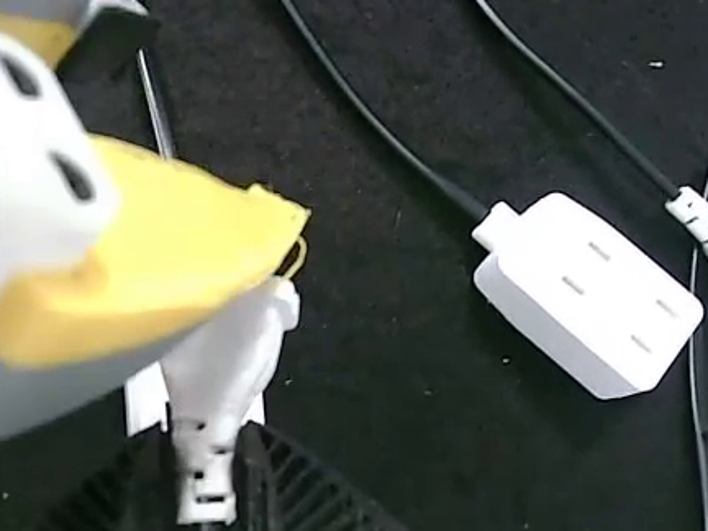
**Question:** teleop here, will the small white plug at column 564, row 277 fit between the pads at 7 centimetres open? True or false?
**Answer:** true

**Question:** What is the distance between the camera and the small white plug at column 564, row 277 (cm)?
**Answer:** 18.0 centimetres

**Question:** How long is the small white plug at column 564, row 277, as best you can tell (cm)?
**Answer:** 5.7 centimetres

